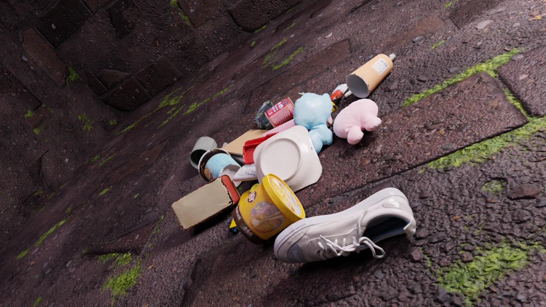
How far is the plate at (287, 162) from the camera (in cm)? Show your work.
Edge pixels: (256, 173), (315, 149)
Physical size across the line of sight ≈ 15.3 cm
Size in the image = √((315 − 256)² + (173 − 149)²) = 64 px
Focal length ≈ 390 px
Depth = focal length × physical size / size in the image = 390 × 15.3 / 64 = 93.2 cm
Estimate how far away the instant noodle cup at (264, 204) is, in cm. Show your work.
Edge pixels: (237, 229), (293, 192)
Physical size across the line of sight ≈ 14.0 cm
Size in the image = √((293 − 237)² + (229 − 192)²) = 67 px
Depth = focal length × physical size / size in the image = 390 × 14.0 / 67 = 81.5 cm
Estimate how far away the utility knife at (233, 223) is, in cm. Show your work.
Edge pixels: (246, 190), (234, 234)
Physical size across the line of sight ≈ 11.3 cm
Size in the image = √((246 − 234)² + (234 − 190)²) = 46 px
Depth = focal length × physical size / size in the image = 390 × 11.3 / 46 = 95.8 cm
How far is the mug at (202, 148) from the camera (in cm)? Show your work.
Edge pixels: (213, 138), (190, 163)
Physical size across the line of sight ≈ 11.8 cm
Size in the image = √((213 − 190)² + (163 − 138)²) = 34 px
Depth = focal length × physical size / size in the image = 390 × 11.8 / 34 = 135.4 cm
